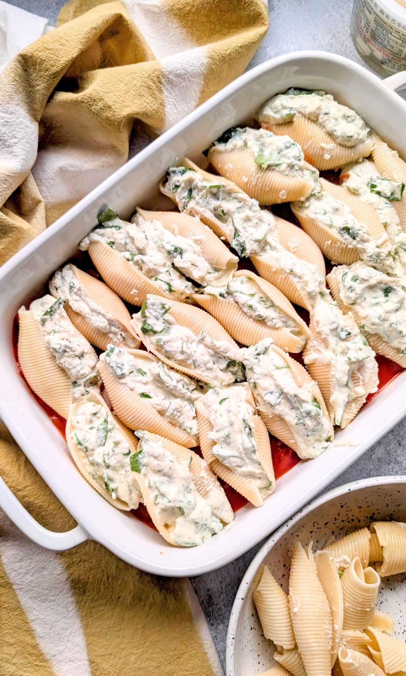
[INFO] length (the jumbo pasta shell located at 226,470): 6.1 centimetres.
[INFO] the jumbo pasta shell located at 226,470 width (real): 3.3 centimetres.
